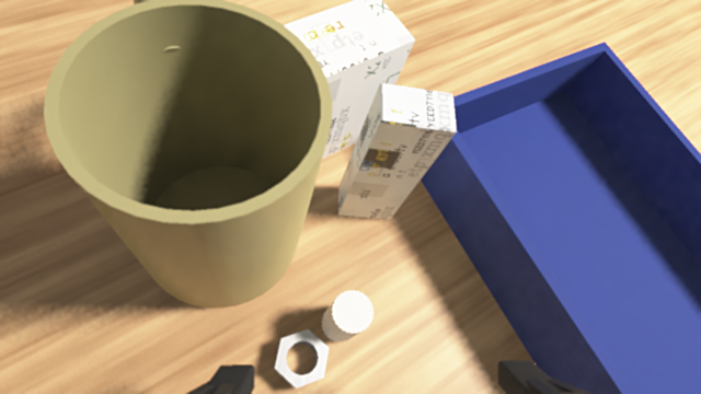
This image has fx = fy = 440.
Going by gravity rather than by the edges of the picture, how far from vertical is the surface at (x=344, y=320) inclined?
89 deg
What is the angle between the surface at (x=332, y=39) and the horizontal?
0 deg
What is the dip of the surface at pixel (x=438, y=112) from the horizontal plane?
0 deg
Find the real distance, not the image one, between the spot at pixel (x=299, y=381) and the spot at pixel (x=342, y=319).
31 millimetres
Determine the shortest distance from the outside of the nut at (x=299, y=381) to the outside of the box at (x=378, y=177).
56 millimetres
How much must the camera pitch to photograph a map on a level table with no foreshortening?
27 deg
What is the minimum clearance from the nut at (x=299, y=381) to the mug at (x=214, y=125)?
21 millimetres
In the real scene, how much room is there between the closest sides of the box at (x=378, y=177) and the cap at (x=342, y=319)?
42 millimetres
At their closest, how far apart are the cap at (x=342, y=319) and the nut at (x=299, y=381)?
5 millimetres
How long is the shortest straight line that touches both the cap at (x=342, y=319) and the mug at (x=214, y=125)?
24 millimetres
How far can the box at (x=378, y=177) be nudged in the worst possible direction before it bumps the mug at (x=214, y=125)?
20 millimetres
